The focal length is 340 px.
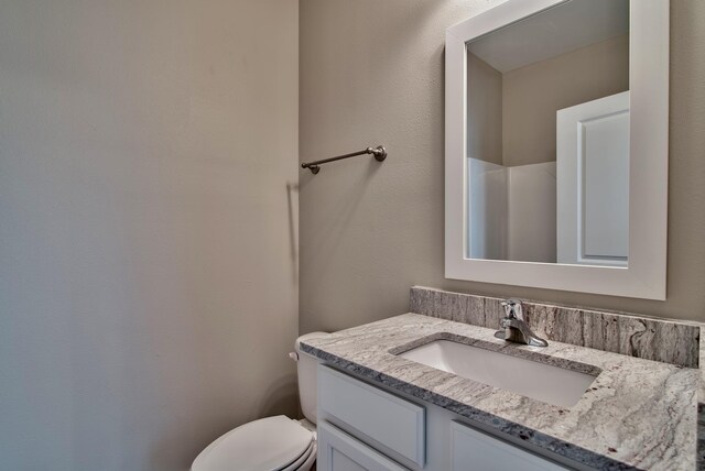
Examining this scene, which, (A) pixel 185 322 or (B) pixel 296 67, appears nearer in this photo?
(A) pixel 185 322

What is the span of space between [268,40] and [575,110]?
4.47 ft

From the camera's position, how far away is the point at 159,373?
4.28 feet

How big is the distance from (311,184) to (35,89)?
3.37ft

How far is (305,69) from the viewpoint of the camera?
1689 millimetres

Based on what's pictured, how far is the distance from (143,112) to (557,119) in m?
1.40

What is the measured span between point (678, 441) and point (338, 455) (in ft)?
2.08

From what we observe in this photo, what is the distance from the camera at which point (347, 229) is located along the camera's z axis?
149 centimetres

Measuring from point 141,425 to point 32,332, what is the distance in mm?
503

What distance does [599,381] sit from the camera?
64cm

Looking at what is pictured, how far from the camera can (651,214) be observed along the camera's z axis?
758mm

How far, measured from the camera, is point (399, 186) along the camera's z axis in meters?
1.28

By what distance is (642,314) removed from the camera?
0.78m

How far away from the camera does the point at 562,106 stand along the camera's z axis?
0.92 meters

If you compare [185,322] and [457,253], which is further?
[185,322]

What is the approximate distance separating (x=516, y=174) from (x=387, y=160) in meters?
0.48

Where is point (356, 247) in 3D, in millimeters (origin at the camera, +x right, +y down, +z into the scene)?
(17, 50, 1451)

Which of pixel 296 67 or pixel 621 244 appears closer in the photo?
pixel 621 244

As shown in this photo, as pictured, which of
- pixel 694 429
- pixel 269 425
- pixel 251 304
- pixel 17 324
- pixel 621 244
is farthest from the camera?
pixel 251 304

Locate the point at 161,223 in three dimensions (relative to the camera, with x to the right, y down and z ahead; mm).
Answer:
(-743, -45, 1309)

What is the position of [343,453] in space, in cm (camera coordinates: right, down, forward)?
(-2, 51, 78)

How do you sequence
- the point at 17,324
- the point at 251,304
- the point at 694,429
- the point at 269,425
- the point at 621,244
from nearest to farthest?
1. the point at 694,429
2. the point at 621,244
3. the point at 17,324
4. the point at 269,425
5. the point at 251,304

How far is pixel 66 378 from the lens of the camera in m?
1.13
